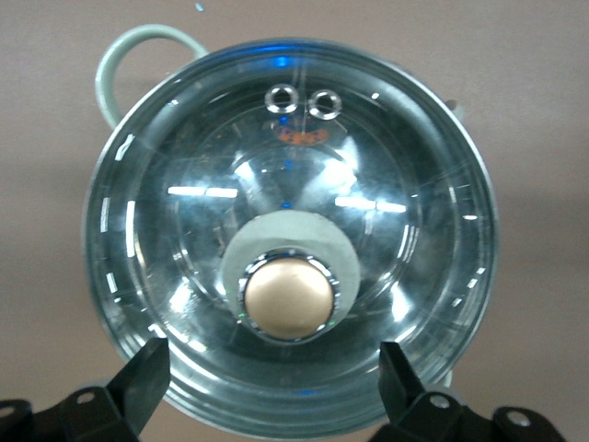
**what is distance of the round knob seen at x=288, y=296 to the camera
I need it in m.**
about 0.151 m

**What is the distance between the camera and pixel x=139, y=261? I need it in m.**
about 0.228 m

**Give me the direct distance from pixel x=54, y=131 to the round knob seen at x=288, y=296. I need it in m.**
about 0.300 m

**Using depth, how far is pixel x=28, y=229 from pixel x=314, y=403? I need it in m.**
about 0.314 m

**closer to camera: pixel x=263, y=121 or pixel x=559, y=198?**
pixel x=263, y=121

**Which is the closer of the two, pixel x=438, y=275 or pixel x=28, y=229?**
pixel x=438, y=275

